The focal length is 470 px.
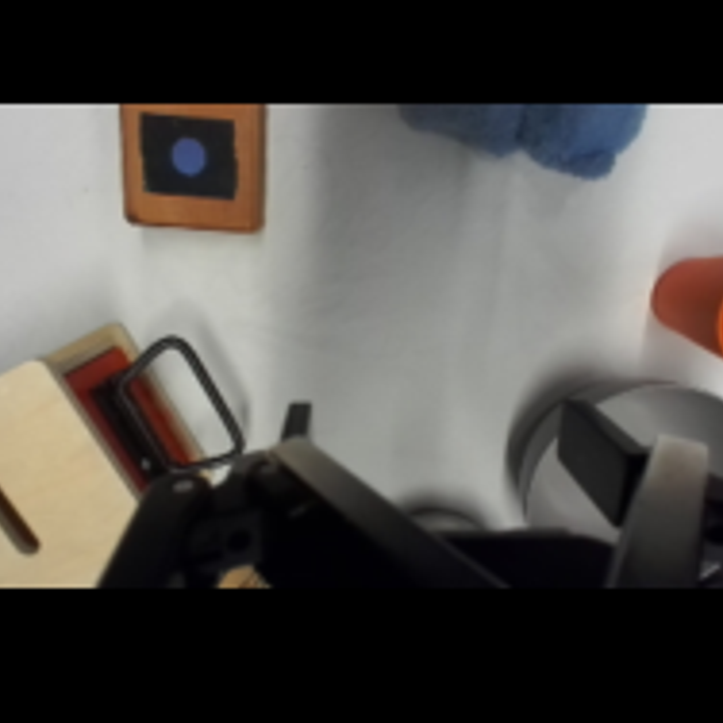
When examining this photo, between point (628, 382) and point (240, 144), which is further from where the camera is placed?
point (628, 382)

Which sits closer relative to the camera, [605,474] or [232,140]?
[605,474]

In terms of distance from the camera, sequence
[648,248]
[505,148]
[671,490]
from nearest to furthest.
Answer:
[671,490] < [505,148] < [648,248]

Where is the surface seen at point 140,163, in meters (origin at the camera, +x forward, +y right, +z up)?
(0.297, -0.145, 0.130)

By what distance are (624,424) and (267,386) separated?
298mm

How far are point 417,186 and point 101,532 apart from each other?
319 mm

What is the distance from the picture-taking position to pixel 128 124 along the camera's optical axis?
0.289 m

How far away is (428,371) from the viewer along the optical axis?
0.384m

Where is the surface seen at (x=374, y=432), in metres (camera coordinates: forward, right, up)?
(0.396, 0.011, -0.060)

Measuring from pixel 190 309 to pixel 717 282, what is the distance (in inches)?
14.66

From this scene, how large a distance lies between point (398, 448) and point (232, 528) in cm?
30.9

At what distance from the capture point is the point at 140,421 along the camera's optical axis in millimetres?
324

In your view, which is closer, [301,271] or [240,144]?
[240,144]

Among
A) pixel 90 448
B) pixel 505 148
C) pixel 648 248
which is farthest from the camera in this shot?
pixel 648 248

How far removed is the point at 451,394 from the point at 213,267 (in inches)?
8.55

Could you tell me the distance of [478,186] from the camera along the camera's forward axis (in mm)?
348

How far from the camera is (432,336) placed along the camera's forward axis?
377 mm

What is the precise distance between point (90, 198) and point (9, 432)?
177 millimetres

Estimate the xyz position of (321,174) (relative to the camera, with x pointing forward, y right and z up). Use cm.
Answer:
(34.0, -3.0, 13.8)

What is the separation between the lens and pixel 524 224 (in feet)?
1.171

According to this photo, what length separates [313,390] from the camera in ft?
1.260

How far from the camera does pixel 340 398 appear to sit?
1.270ft

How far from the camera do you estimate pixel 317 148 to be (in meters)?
0.334
